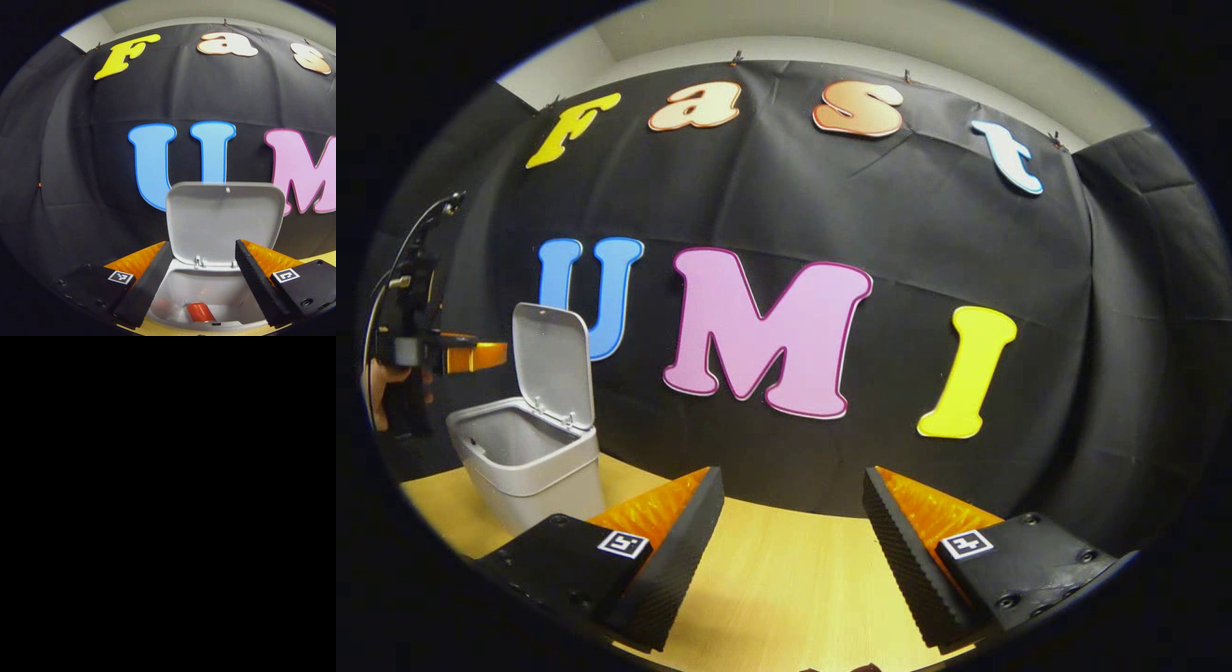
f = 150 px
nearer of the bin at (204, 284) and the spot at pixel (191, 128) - the bin at (204, 284)
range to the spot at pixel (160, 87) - 43.7 centimetres
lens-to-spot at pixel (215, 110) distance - 39.7 centimetres
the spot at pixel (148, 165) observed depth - 46.3 centimetres
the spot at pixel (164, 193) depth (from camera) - 46.2 centimetres
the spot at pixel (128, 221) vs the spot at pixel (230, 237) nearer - the spot at pixel (230, 237)
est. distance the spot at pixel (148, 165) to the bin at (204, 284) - 41.0 centimetres
